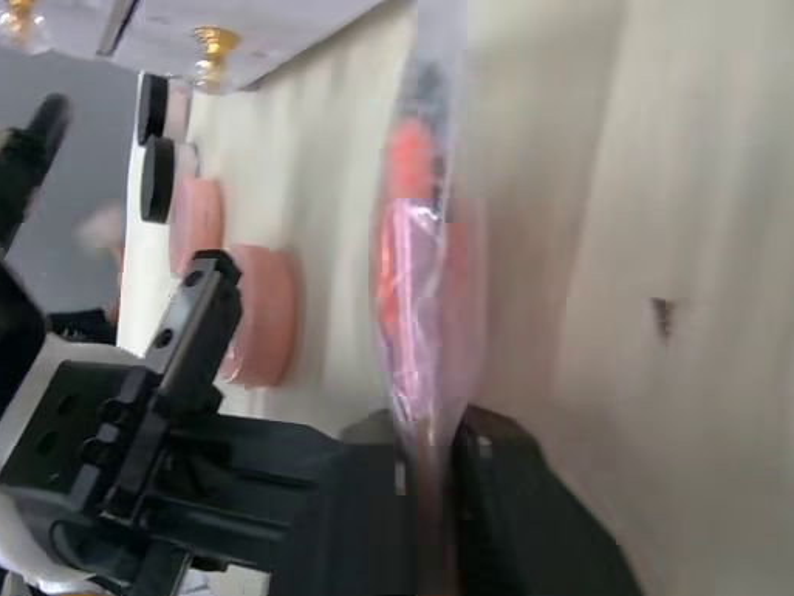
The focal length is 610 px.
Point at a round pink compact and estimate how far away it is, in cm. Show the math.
Position in the image: (256, 363)
Endpoints: (255, 388), (264, 247)
Size in pixels = √((264 − 255)² + (388 − 247)²) = 141 px
Actual size ≈ 5.1 cm
Depth = focal length × actual size ÷ size in pixels = 610 × 5.1 ÷ 141 = 22.1 cm
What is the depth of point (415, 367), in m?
0.088
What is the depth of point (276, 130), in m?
0.243
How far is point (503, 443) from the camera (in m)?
0.084
